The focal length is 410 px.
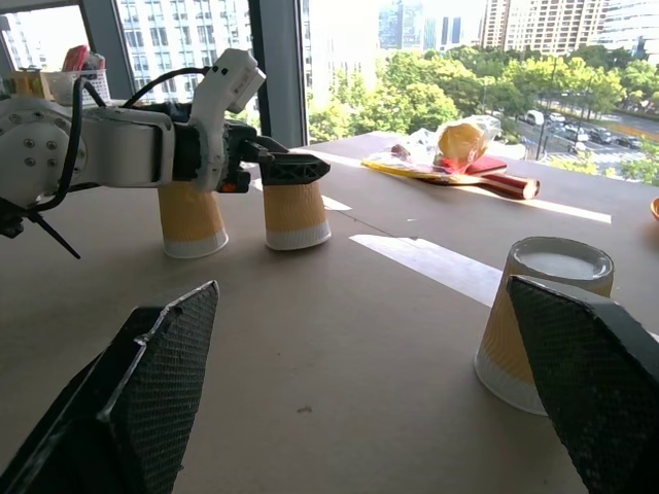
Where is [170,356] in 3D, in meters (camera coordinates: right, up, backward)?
(-0.028, -0.020, -0.075)

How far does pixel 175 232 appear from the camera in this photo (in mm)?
420

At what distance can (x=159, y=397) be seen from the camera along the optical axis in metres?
0.070

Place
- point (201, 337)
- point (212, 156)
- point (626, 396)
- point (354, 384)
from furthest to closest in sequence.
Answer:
point (212, 156) > point (354, 384) > point (201, 337) > point (626, 396)

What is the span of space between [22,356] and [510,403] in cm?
33.9

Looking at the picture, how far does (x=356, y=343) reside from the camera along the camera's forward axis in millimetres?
297

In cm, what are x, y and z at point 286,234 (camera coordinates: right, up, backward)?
(-3.6, 1.5, -42.6)

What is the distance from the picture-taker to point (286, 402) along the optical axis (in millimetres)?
252

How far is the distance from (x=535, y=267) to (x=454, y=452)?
109mm

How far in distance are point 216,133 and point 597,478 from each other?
0.346m

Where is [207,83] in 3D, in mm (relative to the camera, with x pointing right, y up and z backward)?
(-99, 143, -353)

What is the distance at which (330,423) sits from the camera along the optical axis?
23.6 cm

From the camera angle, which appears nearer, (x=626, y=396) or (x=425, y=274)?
(x=626, y=396)

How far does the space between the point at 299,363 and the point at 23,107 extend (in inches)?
10.03

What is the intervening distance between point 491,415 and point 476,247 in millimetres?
214

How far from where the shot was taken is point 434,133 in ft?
2.381

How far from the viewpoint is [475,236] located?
1.442 ft

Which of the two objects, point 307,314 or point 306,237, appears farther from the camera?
point 306,237

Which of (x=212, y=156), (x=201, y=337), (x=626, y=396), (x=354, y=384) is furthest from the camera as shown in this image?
(x=212, y=156)

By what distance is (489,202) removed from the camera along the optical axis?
0.528 m

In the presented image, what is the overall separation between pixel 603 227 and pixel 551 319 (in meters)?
0.443

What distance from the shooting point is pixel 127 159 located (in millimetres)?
314

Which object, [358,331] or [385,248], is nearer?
[358,331]
